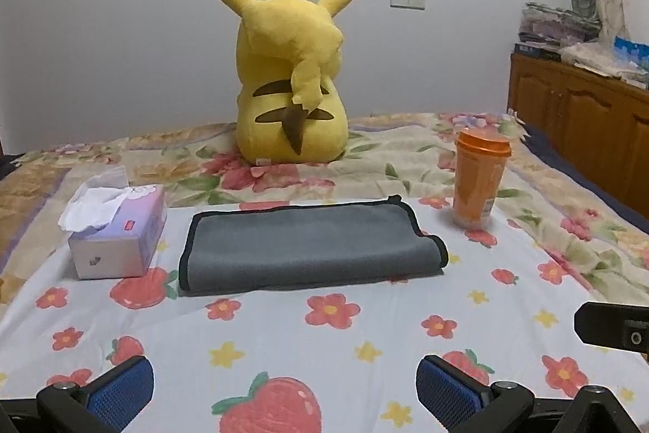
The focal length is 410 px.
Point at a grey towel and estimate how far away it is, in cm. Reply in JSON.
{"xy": [312, 245], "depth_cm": 48.2}
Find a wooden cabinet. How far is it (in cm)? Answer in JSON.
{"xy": [614, 143], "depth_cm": 111.2}
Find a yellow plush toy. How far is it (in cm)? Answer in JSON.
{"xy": [292, 71], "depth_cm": 72.8}
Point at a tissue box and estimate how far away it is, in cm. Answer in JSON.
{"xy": [119, 236], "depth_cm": 42.9}
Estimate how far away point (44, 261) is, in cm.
50.6
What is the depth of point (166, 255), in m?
0.495
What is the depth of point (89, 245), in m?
0.428
